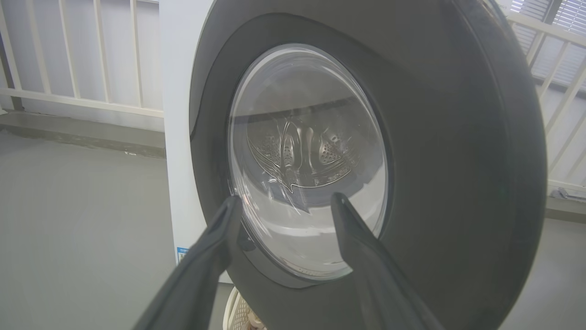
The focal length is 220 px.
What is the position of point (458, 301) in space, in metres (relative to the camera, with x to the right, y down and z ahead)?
(0.118, 0.088, 0.157)

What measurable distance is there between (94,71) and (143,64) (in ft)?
1.01

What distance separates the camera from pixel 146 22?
114.2 centimetres

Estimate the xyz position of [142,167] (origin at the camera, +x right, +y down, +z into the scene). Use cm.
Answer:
(-83.0, -6.0, 122.3)

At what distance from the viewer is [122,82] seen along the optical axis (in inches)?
50.24

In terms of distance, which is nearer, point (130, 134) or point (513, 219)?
point (513, 219)

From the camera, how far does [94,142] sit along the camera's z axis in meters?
1.31

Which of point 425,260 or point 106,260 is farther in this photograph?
point 106,260

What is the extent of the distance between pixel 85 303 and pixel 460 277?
2.610 ft

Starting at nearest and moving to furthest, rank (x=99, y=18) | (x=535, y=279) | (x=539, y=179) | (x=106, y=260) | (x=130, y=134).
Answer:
(x=539, y=179) < (x=106, y=260) < (x=535, y=279) < (x=99, y=18) < (x=130, y=134)

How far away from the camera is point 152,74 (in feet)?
4.12

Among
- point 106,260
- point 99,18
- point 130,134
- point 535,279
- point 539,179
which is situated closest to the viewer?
point 539,179

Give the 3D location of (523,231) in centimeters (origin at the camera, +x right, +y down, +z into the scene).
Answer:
(13.1, 3.0, 12.3)

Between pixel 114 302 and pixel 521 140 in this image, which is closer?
pixel 521 140

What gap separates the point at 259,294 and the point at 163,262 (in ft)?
1.63

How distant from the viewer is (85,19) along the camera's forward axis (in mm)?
1126

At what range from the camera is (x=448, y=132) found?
0.481ft

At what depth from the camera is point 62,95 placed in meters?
1.31

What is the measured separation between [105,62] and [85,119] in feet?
1.61

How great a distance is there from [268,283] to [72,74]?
5.684 ft

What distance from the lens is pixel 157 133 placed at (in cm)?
145.9

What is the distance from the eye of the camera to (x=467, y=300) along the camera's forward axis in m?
0.15

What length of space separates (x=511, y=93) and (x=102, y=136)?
1753 mm
